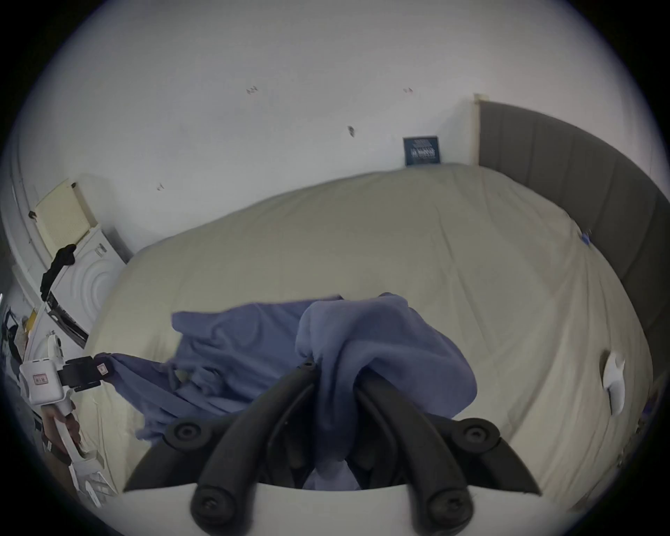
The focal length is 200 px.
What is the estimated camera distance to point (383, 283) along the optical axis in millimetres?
331

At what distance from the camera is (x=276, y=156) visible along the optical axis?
71.4 centimetres

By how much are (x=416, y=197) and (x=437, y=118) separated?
51.1cm

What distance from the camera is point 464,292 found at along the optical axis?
0.28m

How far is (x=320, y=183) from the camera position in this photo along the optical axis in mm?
810

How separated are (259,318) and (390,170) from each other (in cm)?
79.0

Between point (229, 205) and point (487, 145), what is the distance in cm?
119.0

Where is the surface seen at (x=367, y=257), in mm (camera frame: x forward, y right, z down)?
(384, 63, -22)

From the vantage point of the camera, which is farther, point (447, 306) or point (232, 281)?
point (232, 281)

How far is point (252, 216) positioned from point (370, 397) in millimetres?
714

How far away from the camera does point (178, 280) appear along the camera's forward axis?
1.596ft

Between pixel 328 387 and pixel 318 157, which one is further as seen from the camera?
pixel 318 157

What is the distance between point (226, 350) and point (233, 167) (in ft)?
2.50

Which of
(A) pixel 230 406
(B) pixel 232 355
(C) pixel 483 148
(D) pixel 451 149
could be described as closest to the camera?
(A) pixel 230 406

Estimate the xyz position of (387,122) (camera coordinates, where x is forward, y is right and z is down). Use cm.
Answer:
(65.5, 21.5, -59.9)

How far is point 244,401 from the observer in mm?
223

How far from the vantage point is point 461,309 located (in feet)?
0.86

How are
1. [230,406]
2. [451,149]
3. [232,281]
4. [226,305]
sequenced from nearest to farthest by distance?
[230,406], [226,305], [232,281], [451,149]

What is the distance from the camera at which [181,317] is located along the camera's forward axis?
32.6 cm

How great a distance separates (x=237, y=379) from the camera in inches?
9.75

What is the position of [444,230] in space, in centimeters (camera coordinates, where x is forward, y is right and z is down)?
(39.0, 24.0, -8.4)

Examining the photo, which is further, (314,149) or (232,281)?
(314,149)

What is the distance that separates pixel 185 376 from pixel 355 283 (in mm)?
364
